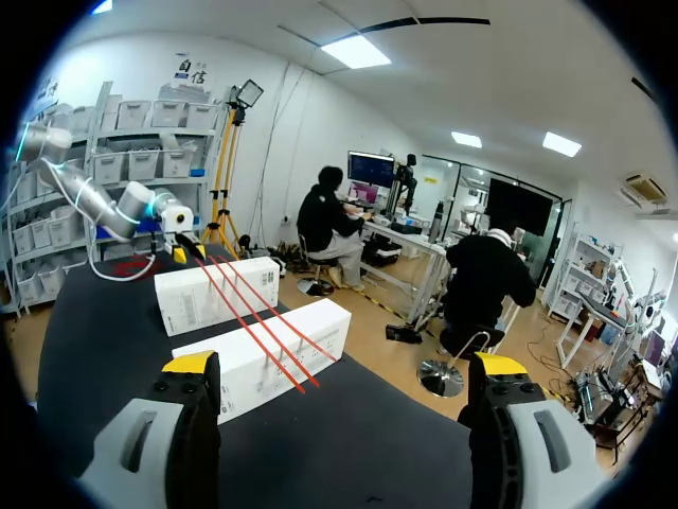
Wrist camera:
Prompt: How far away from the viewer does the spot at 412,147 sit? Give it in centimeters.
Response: Looking through the camera, the spot at 412,147 is about 500.7 cm away.

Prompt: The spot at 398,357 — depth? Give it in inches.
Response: The distance between the lens and the spot at 398,357 is 59.0 in.

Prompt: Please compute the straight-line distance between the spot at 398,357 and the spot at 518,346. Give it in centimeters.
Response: The spot at 398,357 and the spot at 518,346 sit about 152.3 cm from each other.

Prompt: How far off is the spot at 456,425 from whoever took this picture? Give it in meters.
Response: The spot at 456,425 sits 0.270 m from the camera.

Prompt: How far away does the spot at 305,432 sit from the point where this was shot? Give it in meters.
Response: From where the picture was taken, the spot at 305,432 is about 0.243 m away.

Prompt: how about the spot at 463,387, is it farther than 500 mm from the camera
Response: Yep.

